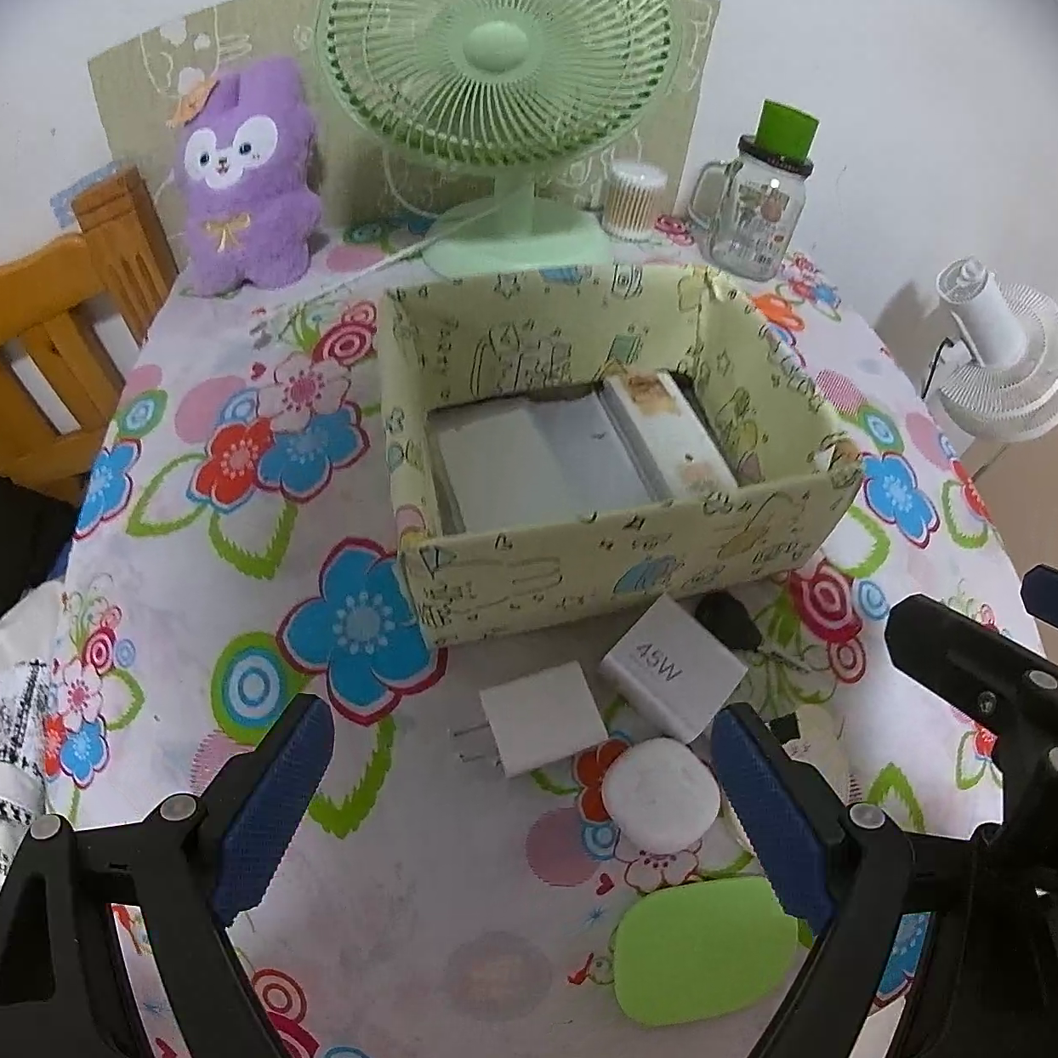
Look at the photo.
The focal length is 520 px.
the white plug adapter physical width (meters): 0.045
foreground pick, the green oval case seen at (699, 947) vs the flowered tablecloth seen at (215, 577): green oval case
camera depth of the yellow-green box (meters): 0.189
